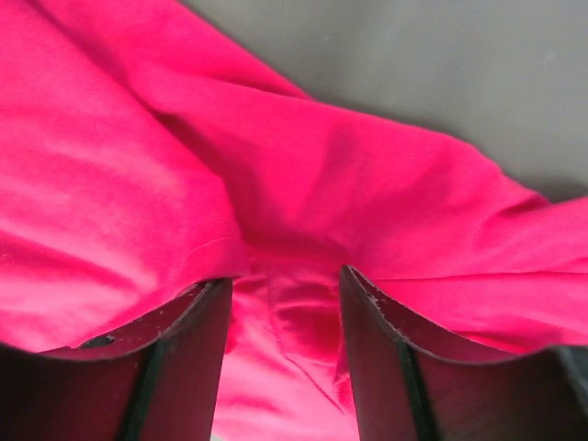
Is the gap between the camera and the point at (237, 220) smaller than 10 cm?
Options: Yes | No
No

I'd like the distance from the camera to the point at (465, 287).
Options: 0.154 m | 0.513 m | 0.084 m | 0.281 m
0.154 m

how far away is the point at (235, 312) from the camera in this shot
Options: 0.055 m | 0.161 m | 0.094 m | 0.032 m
0.161 m

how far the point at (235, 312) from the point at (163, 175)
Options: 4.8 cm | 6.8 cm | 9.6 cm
6.8 cm

